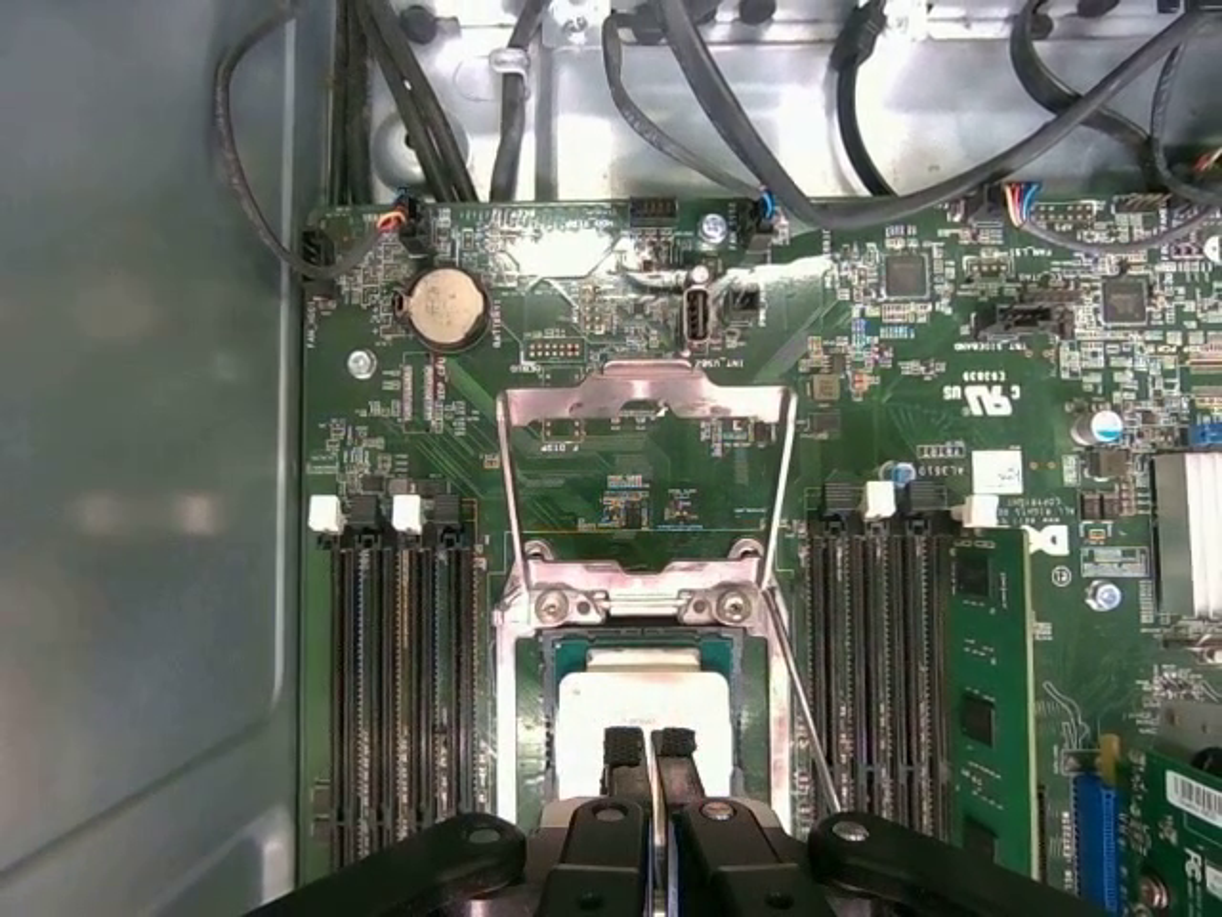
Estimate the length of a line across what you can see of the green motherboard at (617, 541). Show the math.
True span ≈ 22.4 cm
Edges: (302, 536), (1156, 550)
Span in the image = √((1156 − 302)² + (550 − 536)²) = 854 px
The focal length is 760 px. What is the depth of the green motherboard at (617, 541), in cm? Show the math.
Distance = focal length × true span / span in the image = 760 × 22.4 / 854 = 19.9 cm
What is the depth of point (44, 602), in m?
0.115
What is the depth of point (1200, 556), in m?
0.185
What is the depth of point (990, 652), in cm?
17.5
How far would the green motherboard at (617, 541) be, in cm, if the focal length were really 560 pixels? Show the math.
Distance = focal length × true span / span in the image = 560 × 22.4 / 854 = 14.7 cm
